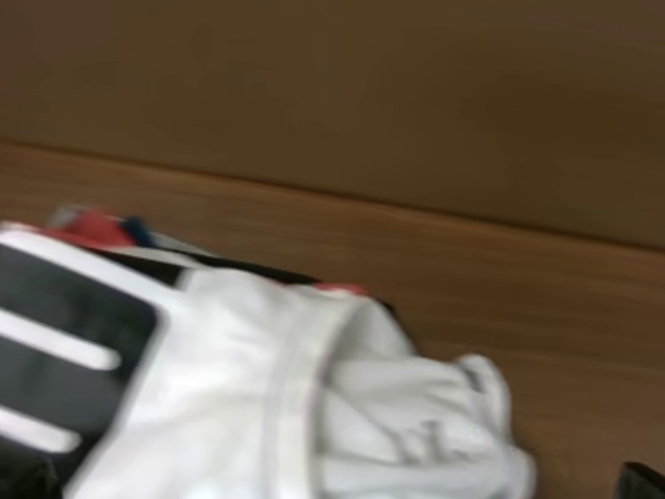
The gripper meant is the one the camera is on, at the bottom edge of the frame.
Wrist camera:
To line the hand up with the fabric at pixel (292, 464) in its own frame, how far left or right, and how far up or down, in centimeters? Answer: Go 1.8 centimeters left and 8.2 centimeters down.
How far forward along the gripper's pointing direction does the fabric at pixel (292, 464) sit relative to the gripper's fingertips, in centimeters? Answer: Looks like 9.4 centimeters.
